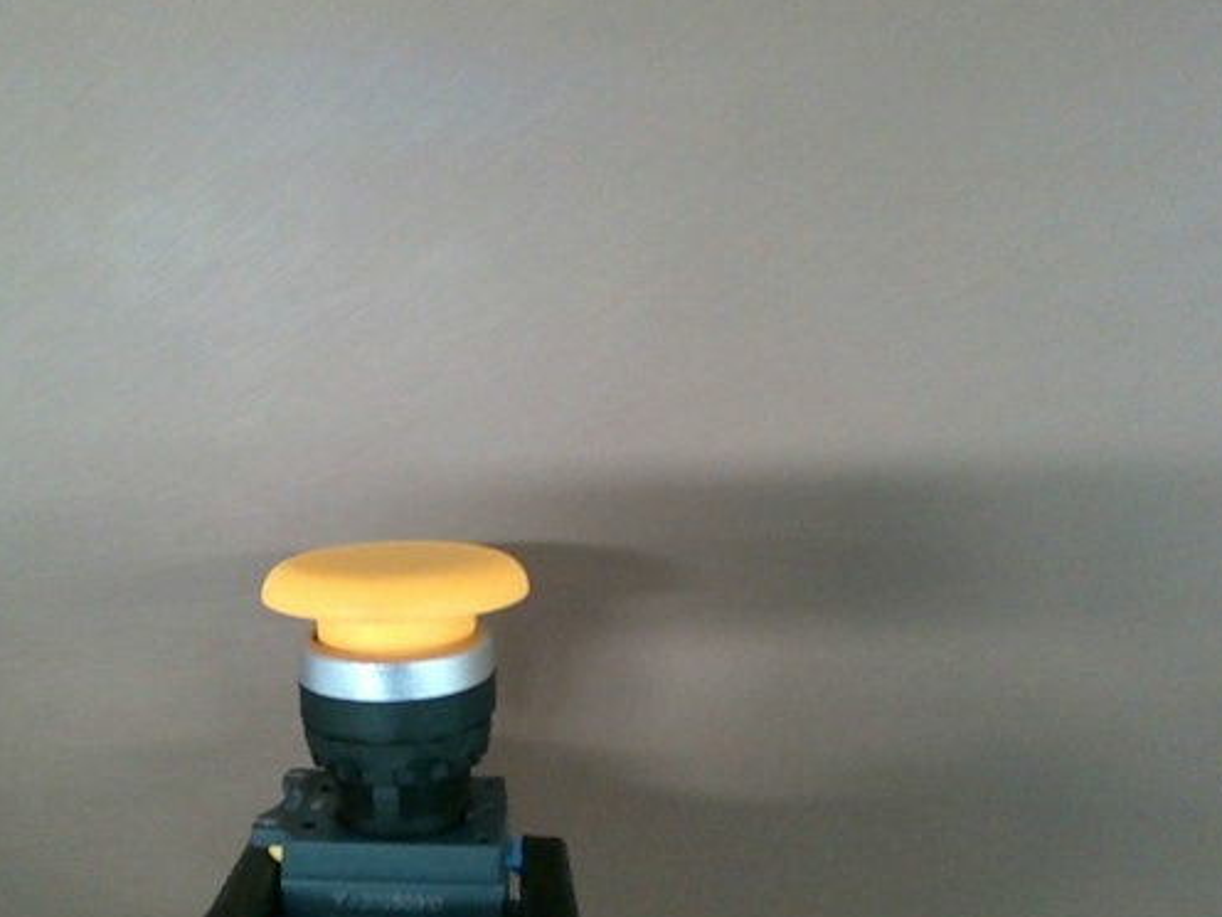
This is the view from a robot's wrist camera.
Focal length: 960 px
What's the end-to-end length of the yellow button at x=395, y=600?
3.6 cm
At what distance from the camera does the yellow button at x=395, y=600 appear?
12.6 cm
